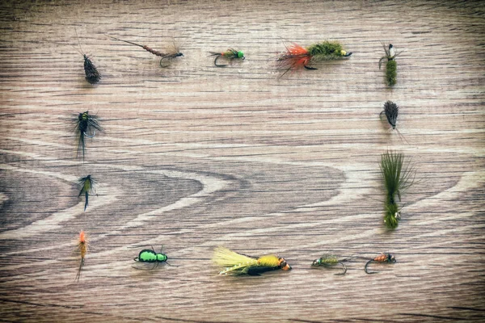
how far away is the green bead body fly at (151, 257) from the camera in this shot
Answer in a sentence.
The green bead body fly at (151, 257) lies at roughly 12.1 in from the camera.
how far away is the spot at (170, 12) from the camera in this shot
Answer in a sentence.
The spot at (170, 12) lies at roughly 13.2 in from the camera.
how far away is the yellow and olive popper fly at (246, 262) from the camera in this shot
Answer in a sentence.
The yellow and olive popper fly at (246, 262) lies at roughly 12.1 in from the camera.
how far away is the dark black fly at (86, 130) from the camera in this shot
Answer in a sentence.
The dark black fly at (86, 130) lies at roughly 12.7 in from the camera.
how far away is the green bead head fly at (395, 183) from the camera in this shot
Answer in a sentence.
The green bead head fly at (395, 183) lies at roughly 12.3 in from the camera.
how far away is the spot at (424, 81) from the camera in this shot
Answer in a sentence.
The spot at (424, 81) lies at roughly 12.9 in from the camera.
